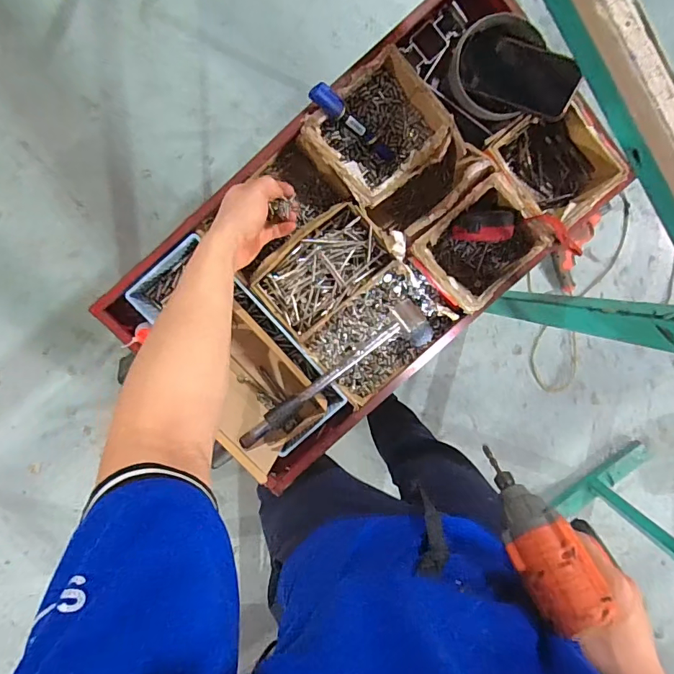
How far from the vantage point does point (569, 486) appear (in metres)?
1.394

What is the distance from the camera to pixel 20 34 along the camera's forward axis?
1.086 metres

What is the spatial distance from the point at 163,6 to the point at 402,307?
3.569 ft

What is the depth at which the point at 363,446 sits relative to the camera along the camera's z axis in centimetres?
129.4

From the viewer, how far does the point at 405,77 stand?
555mm

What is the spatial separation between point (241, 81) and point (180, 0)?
228 mm

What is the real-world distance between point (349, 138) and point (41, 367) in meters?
1.118

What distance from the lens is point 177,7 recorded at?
1.138 m

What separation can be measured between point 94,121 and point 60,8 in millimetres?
264

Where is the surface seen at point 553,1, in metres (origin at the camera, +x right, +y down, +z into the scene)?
(0.207, -0.321, 0.428)

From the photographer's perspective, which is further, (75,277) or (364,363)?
(75,277)

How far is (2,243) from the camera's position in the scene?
1172 millimetres

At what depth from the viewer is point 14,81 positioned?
110.0cm

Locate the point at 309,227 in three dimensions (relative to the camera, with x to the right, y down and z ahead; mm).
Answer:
(-37, -144, 589)

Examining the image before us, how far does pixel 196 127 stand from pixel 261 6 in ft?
1.127

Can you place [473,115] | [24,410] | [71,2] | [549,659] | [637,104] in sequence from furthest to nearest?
1. [24,410]
2. [71,2]
3. [473,115]
4. [637,104]
5. [549,659]

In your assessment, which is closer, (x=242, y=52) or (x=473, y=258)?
(x=473, y=258)

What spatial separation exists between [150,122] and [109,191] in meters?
0.212

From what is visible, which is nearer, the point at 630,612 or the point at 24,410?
the point at 630,612

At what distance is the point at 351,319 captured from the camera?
2.077 ft

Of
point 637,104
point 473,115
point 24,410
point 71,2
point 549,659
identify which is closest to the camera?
point 549,659

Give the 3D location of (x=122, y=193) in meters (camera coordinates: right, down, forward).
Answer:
(-0.565, -0.379, 1.179)

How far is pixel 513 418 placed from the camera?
1.366 meters
